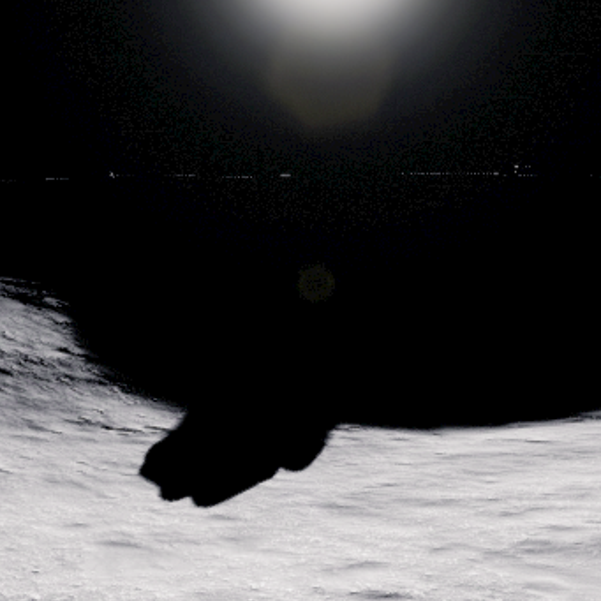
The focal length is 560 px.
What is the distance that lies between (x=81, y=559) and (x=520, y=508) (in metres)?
7.57

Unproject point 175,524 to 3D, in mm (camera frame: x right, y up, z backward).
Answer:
(-2154, -3898, -9288)

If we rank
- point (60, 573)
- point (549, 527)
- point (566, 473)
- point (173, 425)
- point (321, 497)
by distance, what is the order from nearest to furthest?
point (60, 573) < point (549, 527) < point (321, 497) < point (566, 473) < point (173, 425)

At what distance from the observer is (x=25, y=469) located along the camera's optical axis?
11948 mm

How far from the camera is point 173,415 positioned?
19.1 meters

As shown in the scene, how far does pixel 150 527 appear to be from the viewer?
9.02 meters

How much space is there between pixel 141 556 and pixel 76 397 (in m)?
13.2

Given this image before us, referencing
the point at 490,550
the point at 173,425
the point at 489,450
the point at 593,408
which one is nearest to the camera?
the point at 490,550

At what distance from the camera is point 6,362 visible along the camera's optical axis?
74.0 ft

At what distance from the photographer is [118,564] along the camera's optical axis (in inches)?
290

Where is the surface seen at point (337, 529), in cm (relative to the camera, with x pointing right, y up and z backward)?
(63, -396, -917)

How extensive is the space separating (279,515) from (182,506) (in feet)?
6.24

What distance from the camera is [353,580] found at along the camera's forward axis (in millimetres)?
6809

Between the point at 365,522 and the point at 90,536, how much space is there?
15.1 ft

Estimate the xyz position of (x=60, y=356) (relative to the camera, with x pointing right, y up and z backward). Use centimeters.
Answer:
(-1046, -266, -2468)

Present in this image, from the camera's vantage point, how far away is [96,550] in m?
7.81

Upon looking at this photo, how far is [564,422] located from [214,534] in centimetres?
1364

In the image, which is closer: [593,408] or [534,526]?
[534,526]

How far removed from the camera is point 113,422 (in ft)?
57.5

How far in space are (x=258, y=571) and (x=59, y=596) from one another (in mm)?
2467

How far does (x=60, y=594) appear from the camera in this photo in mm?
6300

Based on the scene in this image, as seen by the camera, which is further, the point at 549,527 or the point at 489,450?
the point at 489,450

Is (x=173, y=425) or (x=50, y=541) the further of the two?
(x=173, y=425)
